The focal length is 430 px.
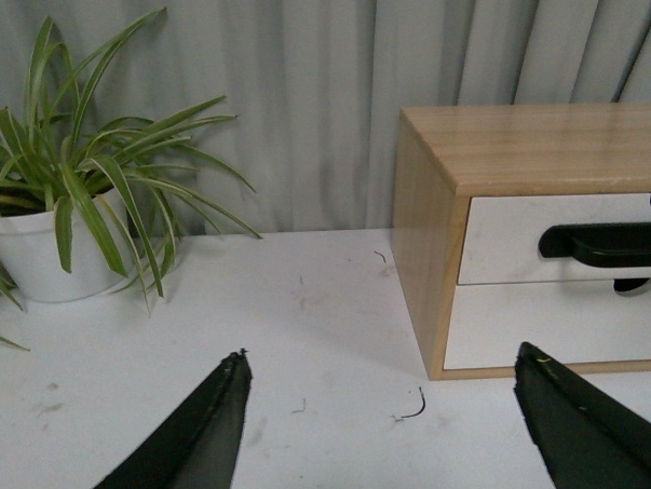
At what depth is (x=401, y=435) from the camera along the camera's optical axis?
0.361 m

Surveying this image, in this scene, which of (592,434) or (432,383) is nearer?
(592,434)

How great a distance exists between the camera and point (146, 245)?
18.71 inches

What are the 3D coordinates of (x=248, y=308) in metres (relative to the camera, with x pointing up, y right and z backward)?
(-0.077, -0.092, -0.520)

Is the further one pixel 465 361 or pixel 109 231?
pixel 109 231

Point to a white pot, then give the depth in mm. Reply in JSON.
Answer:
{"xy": [39, 254], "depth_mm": 479}

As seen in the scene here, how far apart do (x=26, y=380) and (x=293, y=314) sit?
0.913 ft

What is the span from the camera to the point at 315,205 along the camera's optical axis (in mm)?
659

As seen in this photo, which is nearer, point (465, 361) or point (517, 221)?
point (517, 221)

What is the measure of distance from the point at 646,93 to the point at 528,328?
37.2 cm

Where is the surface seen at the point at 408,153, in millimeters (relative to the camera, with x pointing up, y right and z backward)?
(102, 94, -487)

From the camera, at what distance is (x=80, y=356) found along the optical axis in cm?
45.3

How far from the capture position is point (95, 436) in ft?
1.211

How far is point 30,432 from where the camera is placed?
374 millimetres

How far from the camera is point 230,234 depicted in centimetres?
67.7

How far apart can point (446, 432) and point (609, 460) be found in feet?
1.052

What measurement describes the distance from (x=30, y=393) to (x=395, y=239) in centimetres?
44.5

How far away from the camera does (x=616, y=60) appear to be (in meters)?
0.527
